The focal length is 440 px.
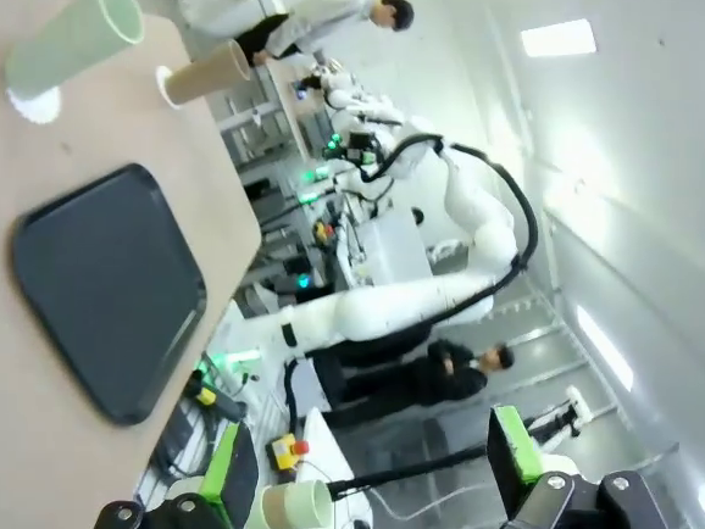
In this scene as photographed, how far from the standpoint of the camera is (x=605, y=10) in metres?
1.982

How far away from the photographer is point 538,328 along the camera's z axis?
4219mm

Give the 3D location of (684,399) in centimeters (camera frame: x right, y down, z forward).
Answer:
(224.2, 90.7, 229.6)

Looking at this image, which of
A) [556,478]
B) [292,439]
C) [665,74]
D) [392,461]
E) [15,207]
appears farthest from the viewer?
[392,461]

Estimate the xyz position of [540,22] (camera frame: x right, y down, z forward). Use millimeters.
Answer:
(1408, -1798, 2758)

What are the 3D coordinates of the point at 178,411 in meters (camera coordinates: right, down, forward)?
(-0.317, 0.269, 0.740)

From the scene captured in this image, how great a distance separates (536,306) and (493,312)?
476 mm

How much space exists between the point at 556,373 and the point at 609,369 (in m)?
0.516

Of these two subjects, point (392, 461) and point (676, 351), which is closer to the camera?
point (676, 351)

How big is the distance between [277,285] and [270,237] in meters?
0.368

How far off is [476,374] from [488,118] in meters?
2.827

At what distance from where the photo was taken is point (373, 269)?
2578mm

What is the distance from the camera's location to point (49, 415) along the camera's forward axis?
1.086 feet

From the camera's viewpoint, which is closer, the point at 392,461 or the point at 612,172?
the point at 612,172

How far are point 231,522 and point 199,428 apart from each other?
815 millimetres

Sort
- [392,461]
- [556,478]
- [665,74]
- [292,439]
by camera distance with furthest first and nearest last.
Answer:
[392,461], [665,74], [292,439], [556,478]

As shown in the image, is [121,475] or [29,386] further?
[121,475]

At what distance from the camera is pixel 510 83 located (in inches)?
144.18

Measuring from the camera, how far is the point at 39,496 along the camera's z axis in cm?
28.0

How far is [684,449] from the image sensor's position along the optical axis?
232.5 centimetres

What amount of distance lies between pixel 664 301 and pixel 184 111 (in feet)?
9.538

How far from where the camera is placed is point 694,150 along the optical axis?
5.677 feet

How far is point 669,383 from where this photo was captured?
8.115ft
